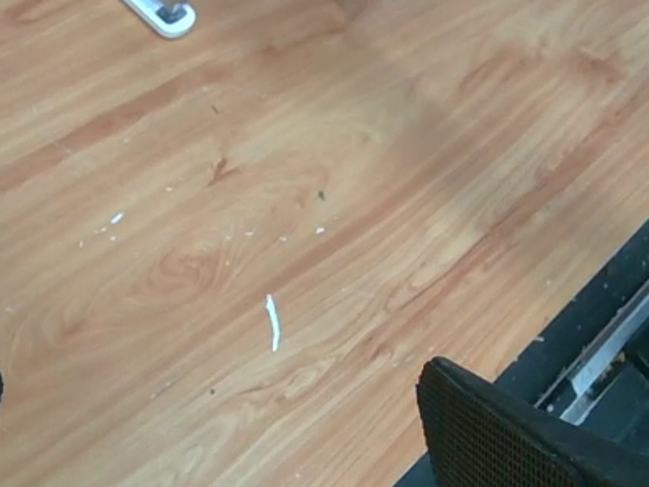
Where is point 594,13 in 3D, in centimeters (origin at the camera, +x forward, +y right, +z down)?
(66.2, 22.8, -19.7)

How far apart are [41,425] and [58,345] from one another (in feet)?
0.14

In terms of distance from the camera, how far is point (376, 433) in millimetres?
399

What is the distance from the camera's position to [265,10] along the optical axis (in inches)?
20.02

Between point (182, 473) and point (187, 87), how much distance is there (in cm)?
24.2

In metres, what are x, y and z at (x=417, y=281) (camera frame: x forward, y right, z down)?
(0.457, 0.056, 0.025)

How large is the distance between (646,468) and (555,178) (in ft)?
1.56

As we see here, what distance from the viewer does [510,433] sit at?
0.11 meters

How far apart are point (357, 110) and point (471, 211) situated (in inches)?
4.09

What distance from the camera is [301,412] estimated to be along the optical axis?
386 millimetres

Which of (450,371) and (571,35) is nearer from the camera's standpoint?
(450,371)

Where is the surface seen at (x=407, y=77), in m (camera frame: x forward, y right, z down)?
(0.535, 0.058, -0.120)

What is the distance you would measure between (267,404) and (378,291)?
0.10 m

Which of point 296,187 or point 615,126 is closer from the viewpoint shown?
point 296,187

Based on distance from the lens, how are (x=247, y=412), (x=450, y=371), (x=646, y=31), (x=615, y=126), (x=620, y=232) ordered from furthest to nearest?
(x=646, y=31), (x=615, y=126), (x=620, y=232), (x=247, y=412), (x=450, y=371)

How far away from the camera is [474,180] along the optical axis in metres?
0.52

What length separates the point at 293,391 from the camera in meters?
0.39

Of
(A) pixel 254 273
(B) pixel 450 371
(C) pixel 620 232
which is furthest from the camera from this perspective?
(C) pixel 620 232

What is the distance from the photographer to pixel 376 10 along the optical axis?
55.4 centimetres

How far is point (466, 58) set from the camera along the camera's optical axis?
22.45 inches

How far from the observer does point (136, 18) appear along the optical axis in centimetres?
45.9

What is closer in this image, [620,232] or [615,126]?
[620,232]

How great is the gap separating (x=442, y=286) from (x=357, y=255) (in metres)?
0.06
